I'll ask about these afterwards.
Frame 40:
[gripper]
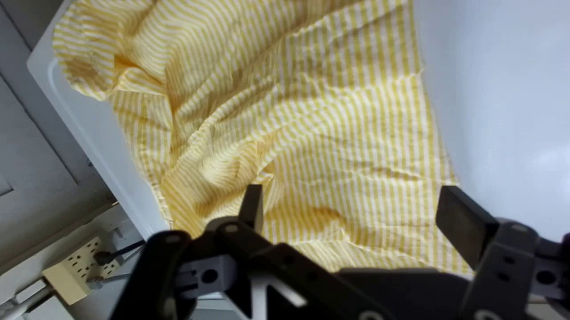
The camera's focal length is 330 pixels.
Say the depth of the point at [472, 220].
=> 13.1cm
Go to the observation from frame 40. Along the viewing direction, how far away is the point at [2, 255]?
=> 62.5cm
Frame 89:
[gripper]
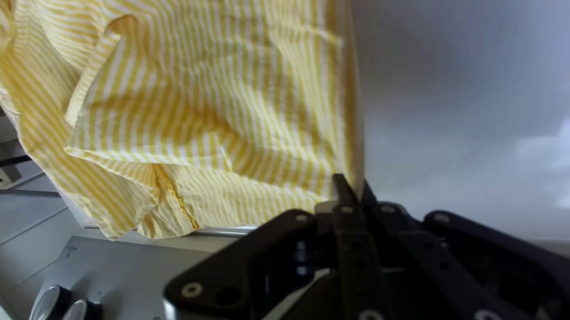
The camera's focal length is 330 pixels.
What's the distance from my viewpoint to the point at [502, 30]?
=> 13.7cm
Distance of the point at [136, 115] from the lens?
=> 24.5cm
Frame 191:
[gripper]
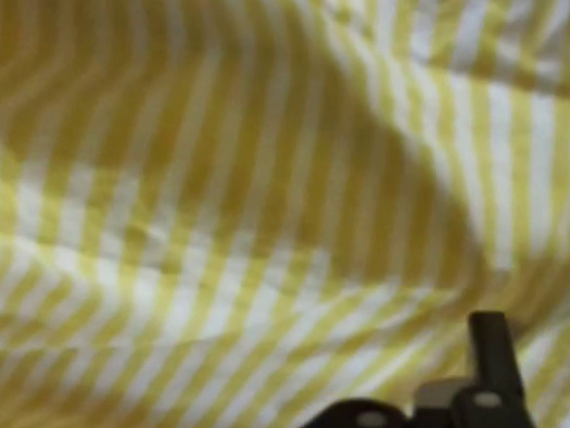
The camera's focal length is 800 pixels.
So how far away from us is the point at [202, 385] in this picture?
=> 20.2cm
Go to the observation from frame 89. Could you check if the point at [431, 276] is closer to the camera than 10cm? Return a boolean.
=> true
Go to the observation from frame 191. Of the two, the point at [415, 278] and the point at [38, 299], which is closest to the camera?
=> the point at [415, 278]
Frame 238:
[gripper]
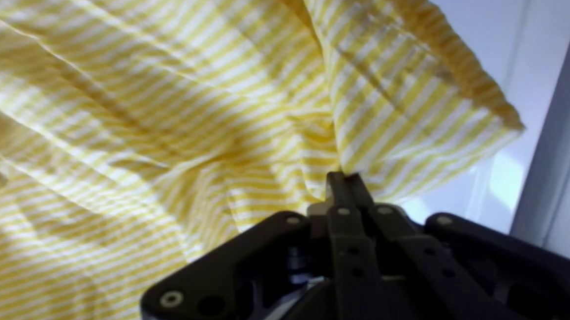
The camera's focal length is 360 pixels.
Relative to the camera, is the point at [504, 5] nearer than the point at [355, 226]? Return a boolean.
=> false
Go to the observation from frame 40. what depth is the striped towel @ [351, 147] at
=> 31.4cm
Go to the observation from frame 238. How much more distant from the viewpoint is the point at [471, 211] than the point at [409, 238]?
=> 20.1cm
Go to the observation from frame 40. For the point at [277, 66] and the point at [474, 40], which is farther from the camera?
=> the point at [277, 66]
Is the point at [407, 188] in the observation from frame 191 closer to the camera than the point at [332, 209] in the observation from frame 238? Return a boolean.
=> false
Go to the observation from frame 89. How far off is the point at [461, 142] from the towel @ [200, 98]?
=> 17.4cm
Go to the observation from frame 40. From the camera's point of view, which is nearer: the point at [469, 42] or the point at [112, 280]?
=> the point at [469, 42]
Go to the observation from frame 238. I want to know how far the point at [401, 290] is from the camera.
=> 9.2cm
